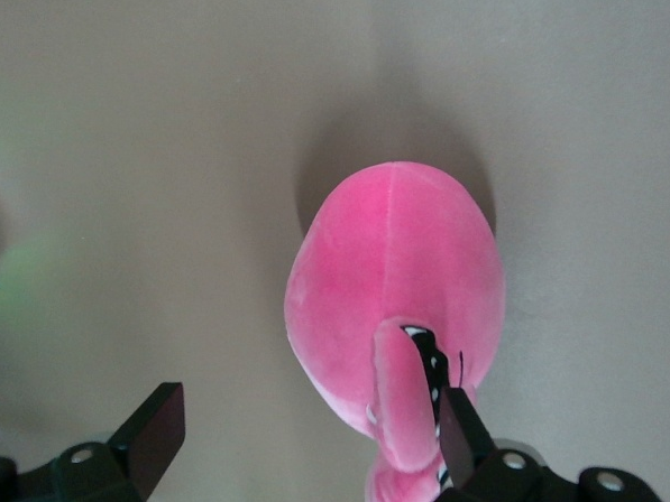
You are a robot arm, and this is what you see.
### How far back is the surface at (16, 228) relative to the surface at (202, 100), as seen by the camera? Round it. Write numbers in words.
Thirteen centimetres

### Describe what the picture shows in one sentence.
A pink plush toy with a black-and-white patterned part lies on a plain pale surface, with one of the gripper's two black fingers up against it.

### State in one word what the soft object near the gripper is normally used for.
Play

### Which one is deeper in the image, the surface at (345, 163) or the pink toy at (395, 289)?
The surface at (345, 163)

